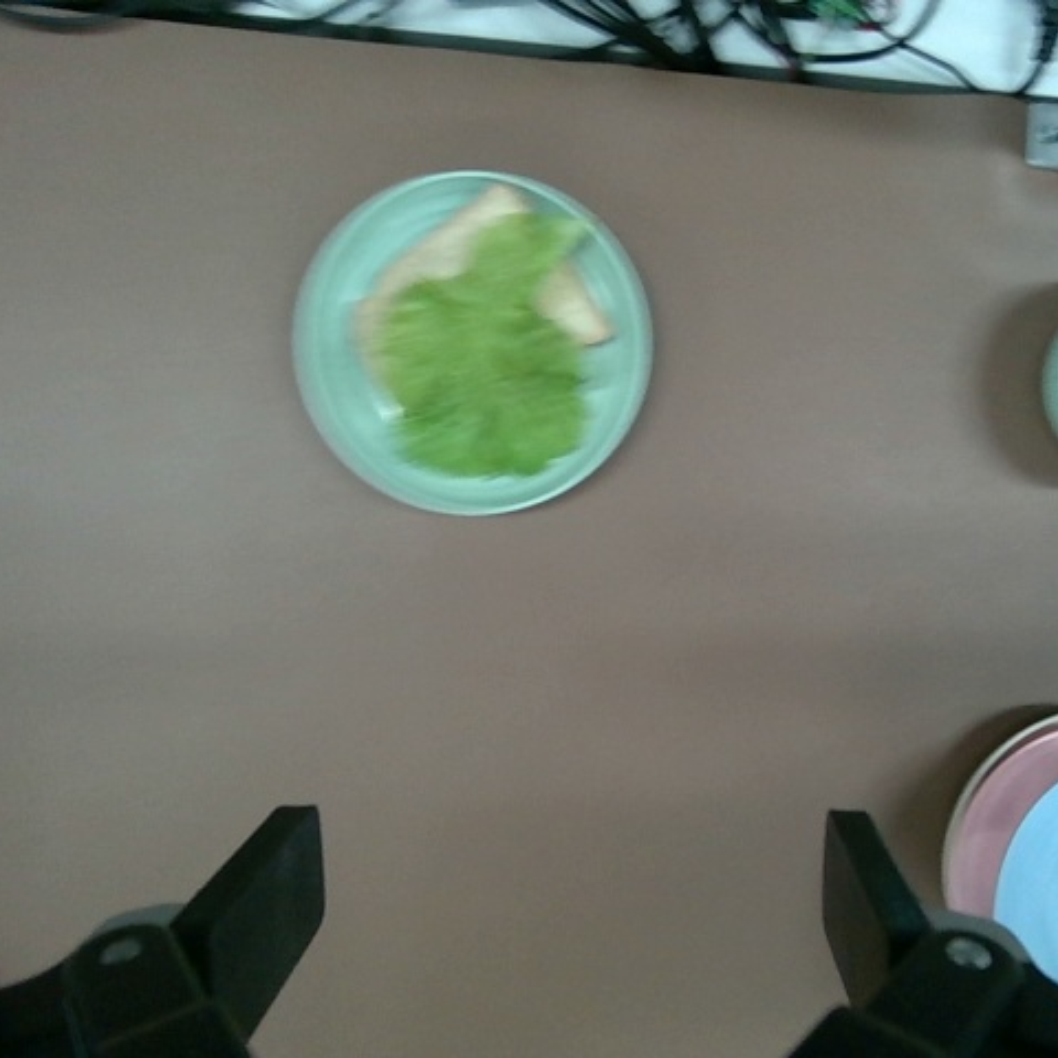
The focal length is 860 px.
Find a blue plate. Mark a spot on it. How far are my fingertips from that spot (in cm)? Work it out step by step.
Where the fingertips would meet: pixel (572, 861), depth ≈ 16.4 cm
Blue plate: pixel (351, 413), depth ≈ 49.9 cm
Forward = object depth − fingertip depth = 49.9 − 16.4 = 33.5 cm
Right of the fingertips ≈ -15.0 cm
Down from the fingertips ≈ -13.5 cm
Distance = √(forward² + right² + down²) = √(33.5² + (-15.0)² + (-13.5)²) = 39.1 cm
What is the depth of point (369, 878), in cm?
53.0
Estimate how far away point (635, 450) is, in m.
0.530
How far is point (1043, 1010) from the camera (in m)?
0.100
